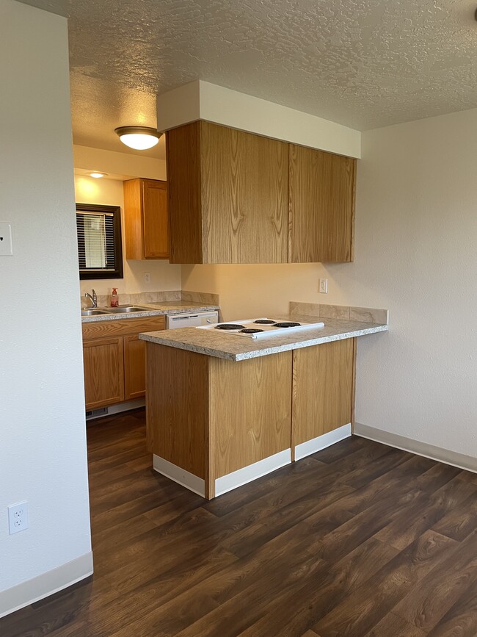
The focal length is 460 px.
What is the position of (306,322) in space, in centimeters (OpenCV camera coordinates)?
(53, 3, 364)

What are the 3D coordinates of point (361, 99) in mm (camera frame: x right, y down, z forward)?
(746, -1327, 2807)

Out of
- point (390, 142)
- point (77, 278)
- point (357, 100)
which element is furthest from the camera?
point (390, 142)

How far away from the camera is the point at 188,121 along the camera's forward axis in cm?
254

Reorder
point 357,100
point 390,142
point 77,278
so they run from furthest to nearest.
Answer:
point 390,142, point 357,100, point 77,278

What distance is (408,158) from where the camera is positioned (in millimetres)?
3314

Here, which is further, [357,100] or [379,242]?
[379,242]

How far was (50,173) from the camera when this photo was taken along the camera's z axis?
185 centimetres

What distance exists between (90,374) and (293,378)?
1.81 metres

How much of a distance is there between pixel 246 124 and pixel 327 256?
123 centimetres

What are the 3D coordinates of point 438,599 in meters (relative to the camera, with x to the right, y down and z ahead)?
(0.85, 1.19, 1.96)

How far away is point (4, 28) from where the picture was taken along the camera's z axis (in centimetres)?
168

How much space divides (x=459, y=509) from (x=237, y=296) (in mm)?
2649

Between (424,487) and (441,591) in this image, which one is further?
(424,487)

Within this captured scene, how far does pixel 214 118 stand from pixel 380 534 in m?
2.40

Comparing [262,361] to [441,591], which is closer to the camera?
[441,591]

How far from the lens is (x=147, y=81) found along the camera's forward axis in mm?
2461

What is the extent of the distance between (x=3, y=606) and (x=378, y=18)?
9.07ft

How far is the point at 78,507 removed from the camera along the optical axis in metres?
2.06

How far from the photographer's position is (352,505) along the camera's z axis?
2688 millimetres

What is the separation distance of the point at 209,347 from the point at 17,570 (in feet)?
4.42

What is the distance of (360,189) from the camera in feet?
11.9

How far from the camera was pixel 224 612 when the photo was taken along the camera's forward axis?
74.0 inches
